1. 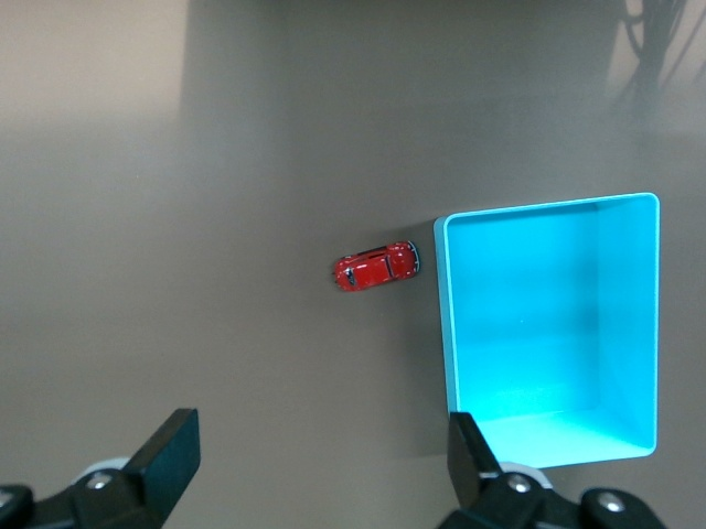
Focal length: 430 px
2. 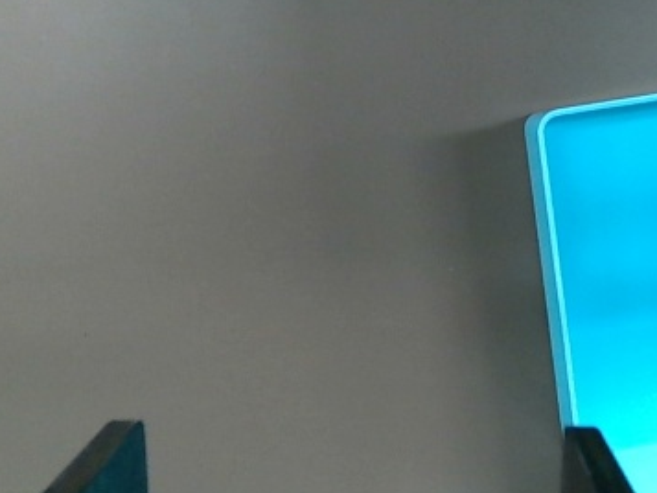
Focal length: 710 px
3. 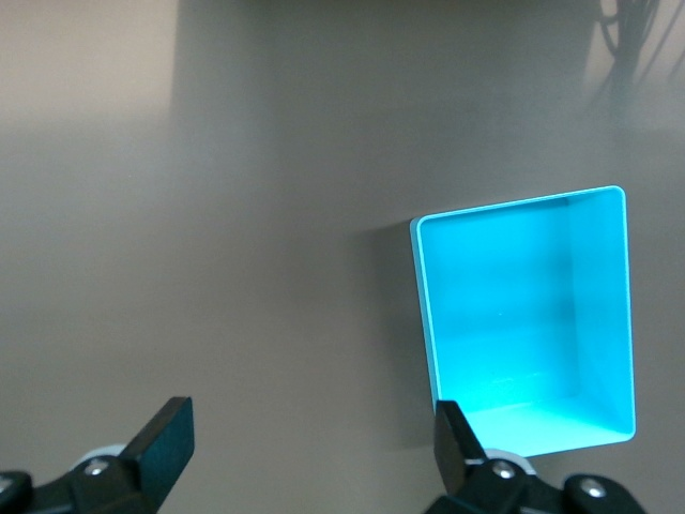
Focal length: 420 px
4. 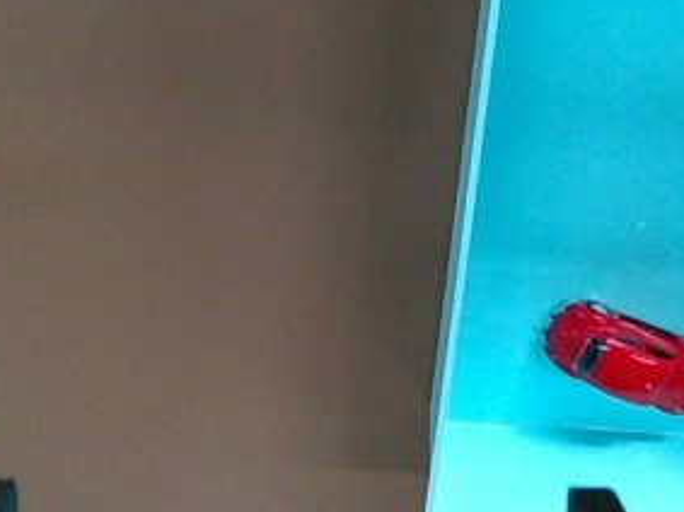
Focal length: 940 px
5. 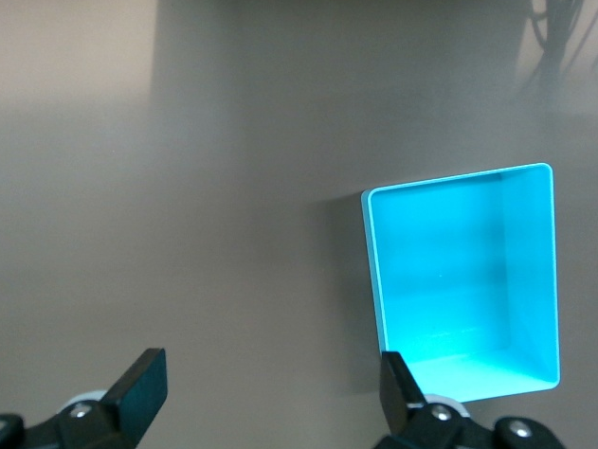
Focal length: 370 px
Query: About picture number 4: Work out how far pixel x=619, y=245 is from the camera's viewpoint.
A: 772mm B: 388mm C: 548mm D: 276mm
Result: C
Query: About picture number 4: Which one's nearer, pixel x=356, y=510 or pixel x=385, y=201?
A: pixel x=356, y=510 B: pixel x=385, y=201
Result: B
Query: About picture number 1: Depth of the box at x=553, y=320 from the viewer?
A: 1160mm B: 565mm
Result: B
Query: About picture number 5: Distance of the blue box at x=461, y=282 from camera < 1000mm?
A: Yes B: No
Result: A
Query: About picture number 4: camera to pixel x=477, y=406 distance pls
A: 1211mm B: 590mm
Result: B
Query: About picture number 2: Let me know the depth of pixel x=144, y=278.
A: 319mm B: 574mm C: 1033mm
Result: B
